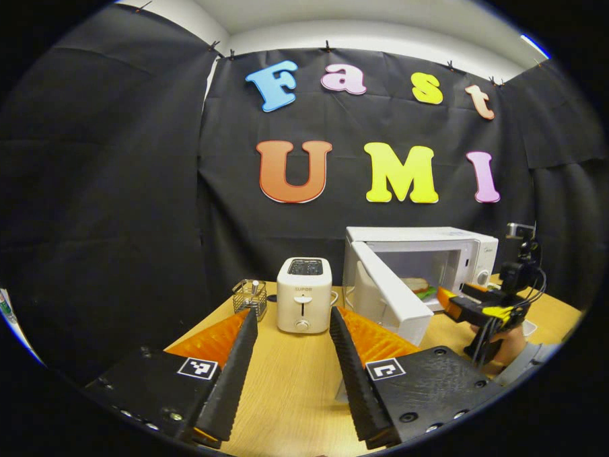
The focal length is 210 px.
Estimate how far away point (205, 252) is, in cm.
82.6
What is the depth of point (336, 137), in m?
0.824
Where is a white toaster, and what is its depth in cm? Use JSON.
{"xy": [304, 294], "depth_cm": 40.3}
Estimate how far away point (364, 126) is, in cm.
81.3
